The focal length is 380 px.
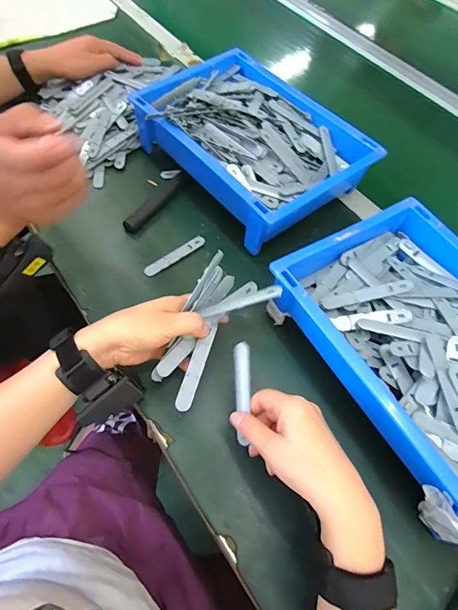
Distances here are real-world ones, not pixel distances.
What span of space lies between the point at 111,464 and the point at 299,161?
0.52 m

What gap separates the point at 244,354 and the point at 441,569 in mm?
266

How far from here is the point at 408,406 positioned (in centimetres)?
37.8

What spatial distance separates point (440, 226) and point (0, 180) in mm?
461

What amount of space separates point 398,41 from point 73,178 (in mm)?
2079

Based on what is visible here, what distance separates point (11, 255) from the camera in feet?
1.25

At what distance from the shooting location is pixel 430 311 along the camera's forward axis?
429mm

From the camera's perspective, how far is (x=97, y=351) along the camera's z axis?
0.34m

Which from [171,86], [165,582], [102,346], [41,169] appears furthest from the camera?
[171,86]

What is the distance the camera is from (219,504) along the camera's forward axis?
0.37 meters

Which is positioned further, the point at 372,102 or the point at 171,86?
the point at 372,102

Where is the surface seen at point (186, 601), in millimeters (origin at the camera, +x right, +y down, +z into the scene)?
(-54, 363, 465)

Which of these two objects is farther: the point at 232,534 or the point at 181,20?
the point at 181,20

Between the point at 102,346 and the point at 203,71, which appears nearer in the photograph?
the point at 102,346

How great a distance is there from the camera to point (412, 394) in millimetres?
384

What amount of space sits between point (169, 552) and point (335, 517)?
0.31 m

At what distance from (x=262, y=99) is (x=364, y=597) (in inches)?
23.12

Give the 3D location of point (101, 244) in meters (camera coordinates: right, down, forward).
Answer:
(-0.179, -0.084, 0.511)

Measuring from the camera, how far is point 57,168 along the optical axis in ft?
0.94

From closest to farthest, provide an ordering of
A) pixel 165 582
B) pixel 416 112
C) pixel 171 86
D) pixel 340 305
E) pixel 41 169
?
pixel 41 169 < pixel 340 305 < pixel 165 582 < pixel 171 86 < pixel 416 112

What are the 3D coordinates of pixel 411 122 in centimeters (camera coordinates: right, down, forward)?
(78.9, -80.2, 174.4)

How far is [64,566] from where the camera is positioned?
0.41 metres

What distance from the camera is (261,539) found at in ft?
1.17
